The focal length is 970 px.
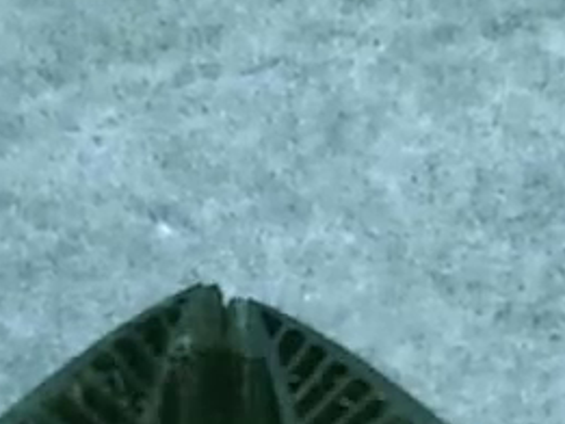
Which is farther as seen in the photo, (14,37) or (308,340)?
(14,37)

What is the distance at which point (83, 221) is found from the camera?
0.140 meters

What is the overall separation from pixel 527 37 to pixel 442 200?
2.6cm

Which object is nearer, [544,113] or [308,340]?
[308,340]

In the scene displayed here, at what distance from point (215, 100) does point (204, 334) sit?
0.131 ft

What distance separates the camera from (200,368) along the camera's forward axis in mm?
112

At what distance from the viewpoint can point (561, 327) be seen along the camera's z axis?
0.132 m

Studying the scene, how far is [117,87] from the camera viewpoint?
141 mm

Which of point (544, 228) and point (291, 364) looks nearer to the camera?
point (291, 364)

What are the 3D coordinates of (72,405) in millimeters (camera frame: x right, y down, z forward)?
(-21, 20, 102)

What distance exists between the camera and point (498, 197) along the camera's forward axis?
13.5cm

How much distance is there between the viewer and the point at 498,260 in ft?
0.439

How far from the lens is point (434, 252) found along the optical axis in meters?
0.135

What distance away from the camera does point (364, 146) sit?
13.7 centimetres

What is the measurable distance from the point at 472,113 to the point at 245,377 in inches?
2.00

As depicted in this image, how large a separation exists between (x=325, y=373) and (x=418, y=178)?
0.125ft

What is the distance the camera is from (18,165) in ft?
0.465

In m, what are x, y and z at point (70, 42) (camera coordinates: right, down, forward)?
(-0.031, -0.025, 0.143)

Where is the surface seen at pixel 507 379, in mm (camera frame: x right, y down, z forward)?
(30, 22, 132)
